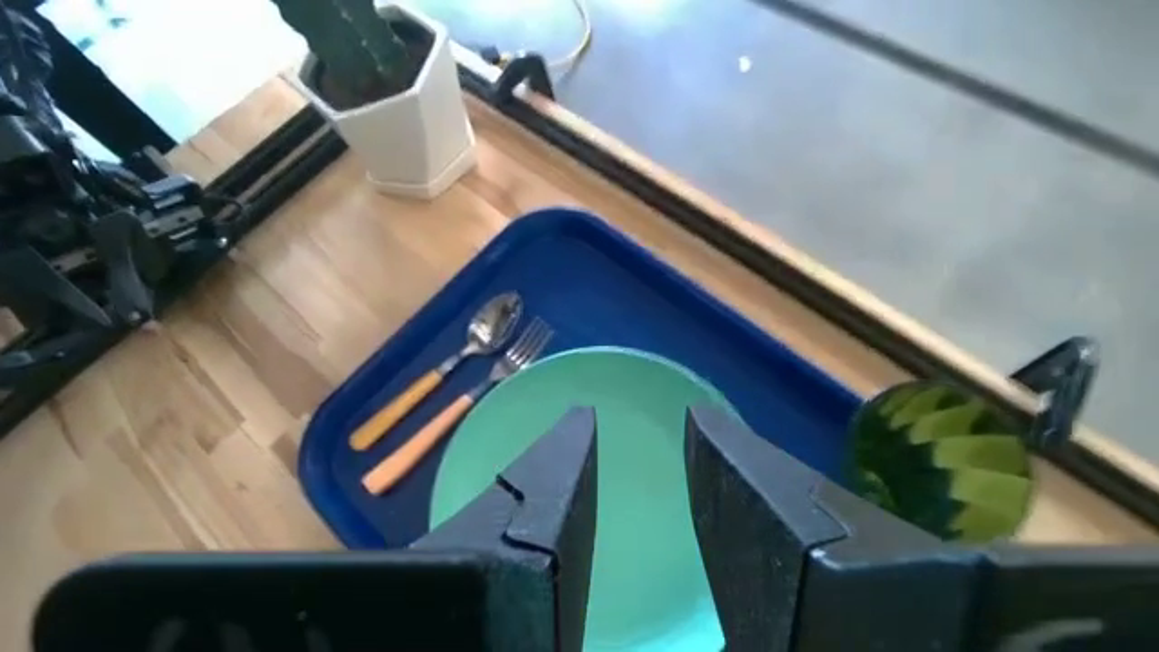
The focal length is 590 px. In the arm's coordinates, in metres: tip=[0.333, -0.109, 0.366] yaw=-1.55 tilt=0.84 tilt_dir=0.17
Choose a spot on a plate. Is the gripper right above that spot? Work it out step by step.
Plate: pixel (649, 598)
Going straight down, the gripper lands at: (686, 573)
Offset right in the image: about -0.028 m
Offset up in the image: about -0.017 m
Image right, in the arm's axes = (cos(yaw), sin(yaw)) = (cos(-1.55), sin(-1.55)) = (0.021, -1.000)
Image up, in the arm's axes = (-sin(yaw), cos(yaw)) = (1.000, 0.021)
Move = offset right * image right + offset up * image up = -0.028 * (0.021, -1.000) + (-0.017) * (1.000, 0.021) = (-0.018, 0.028) m
Goal = tip + move = (0.333, -0.109) + (-0.018, 0.028) = (0.315, -0.081) m
Length of the move = sqrt((-0.018)^2 + 0.028^2) = 0.033 m
Lined up (within 0.02 m)? 0.033 >= 0.02, so no
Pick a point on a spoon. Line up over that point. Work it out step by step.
Spoon: pixel (497, 317)
Going straight down, the gripper lands at: (686, 573)
Offset right in the image: about -0.156 m
Offset up in the image: about 0.219 m
Image right, in the arm's axes = (cos(yaw), sin(yaw)) = (cos(-1.55), sin(-1.55)) = (0.021, -1.000)
Image up, in the arm's axes = (-sin(yaw), cos(yaw)) = (1.000, 0.021)
Move = offset right * image right + offset up * image up = -0.156 * (0.021, -1.000) + 0.219 * (1.000, 0.021) = (0.216, 0.161) m
Goal = tip + move = (0.333, -0.109) + (0.216, 0.161) = (0.549, 0.052) m
Length of the move = sqrt(0.216^2 + 0.161^2) = 0.269 m
Already lined up (within 0.02 m)? 0.269 >= 0.02, so no
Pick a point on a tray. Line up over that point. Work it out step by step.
Tray: pixel (613, 299)
Going straight down, the gripper lands at: (686, 573)
Offset right in the image: about -0.050 m
Offset up in the image: about 0.235 m
Image right, in the arm's axes = (cos(yaw), sin(yaw)) = (cos(-1.55), sin(-1.55)) = (0.021, -1.000)
Image up, in the arm's axes = (-sin(yaw), cos(yaw)) = (1.000, 0.021)
Move = offset right * image right + offset up * image up = -0.050 * (0.021, -1.000) + 0.235 * (1.000, 0.021) = (0.234, 0.055) m
Goal = tip + move = (0.333, -0.109) + (0.234, 0.055) = (0.567, -0.054) m
Length of the move = sqrt(0.234^2 + 0.055^2) = 0.240 m
Already lined up (within 0.02 m)? 0.240 >= 0.02, so no
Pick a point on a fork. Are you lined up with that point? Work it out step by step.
Fork: pixel (388, 471)
Going straight down, the gripper lands at: (686, 573)
Offset right in the image: about -0.240 m
Offset up in the image: about 0.080 m
Image right, in the arm's axes = (cos(yaw), sin(yaw)) = (cos(-1.55), sin(-1.55)) = (0.021, -1.000)
Image up, in the arm's axes = (-sin(yaw), cos(yaw)) = (1.000, 0.021)
Move = offset right * image right + offset up * image up = -0.240 * (0.021, -1.000) + 0.080 * (1.000, 0.021) = (0.075, 0.242) m
Goal = tip + move = (0.333, -0.109) + (0.075, 0.242) = (0.408, 0.133) m
Length of the move = sqrt(0.075^2 + 0.242^2) = 0.253 m
Lined up (within 0.02 m)? 0.253 >= 0.02, so no
